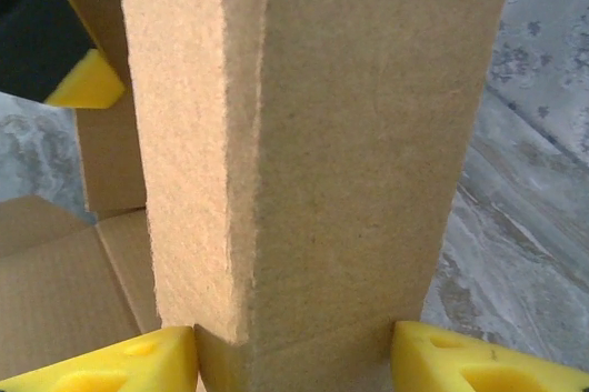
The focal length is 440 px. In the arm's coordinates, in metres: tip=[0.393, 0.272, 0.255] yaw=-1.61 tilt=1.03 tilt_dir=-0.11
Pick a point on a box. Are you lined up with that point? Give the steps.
Box: pixel (308, 52)
Going straight down, the gripper lands at: (294, 344)
Gap right in the picture ≈ -0.005 m, ignoring height (the point only appears right of the landing spot because of the viewpoint)
Gap up in the picture ≈ 0.022 m
Picture right, in the arm's axes = (cos(yaw), sin(yaw)) = (cos(-1.61), sin(-1.61)) = (-0.039, -0.999)
Picture up, in the arm's axes = (-sin(yaw), cos(yaw)) = (0.999, -0.039)
Move = gap right × picture right + gap up × picture up = -0.005 × (-0.039, -0.999) + 0.022 × (0.999, -0.039) = (0.022, 0.004) m
New position = tip + move = (0.393, 0.272) + (0.022, 0.004) = (0.415, 0.276) m
Distance to move = √(0.022² + 0.004²) = 0.022 m
Lined up (within 0.02 m)? 0.022 ≥ 0.02, so no
